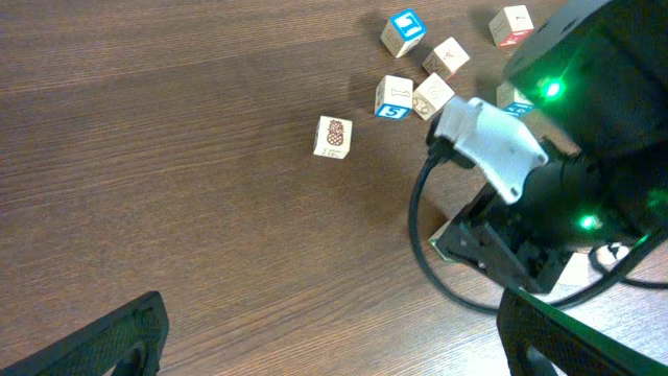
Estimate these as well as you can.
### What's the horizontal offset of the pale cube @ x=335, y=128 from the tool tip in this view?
0.1 cm right.

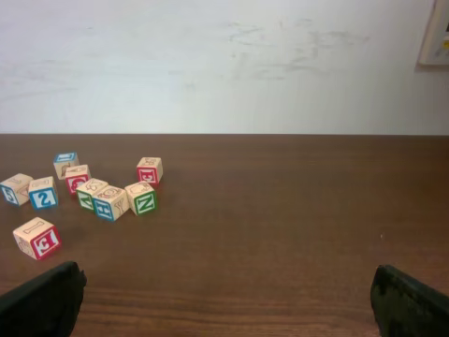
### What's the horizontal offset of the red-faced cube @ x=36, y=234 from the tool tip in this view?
20.4 cm left.

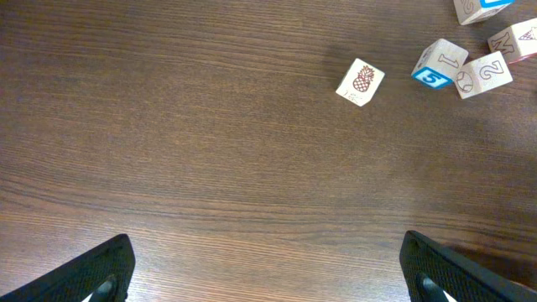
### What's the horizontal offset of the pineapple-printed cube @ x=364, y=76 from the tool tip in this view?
8.9 cm right.

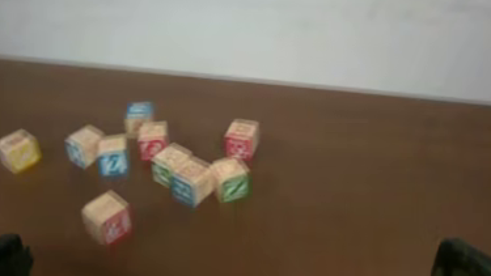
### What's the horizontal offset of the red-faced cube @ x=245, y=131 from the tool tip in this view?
1.7 cm right.

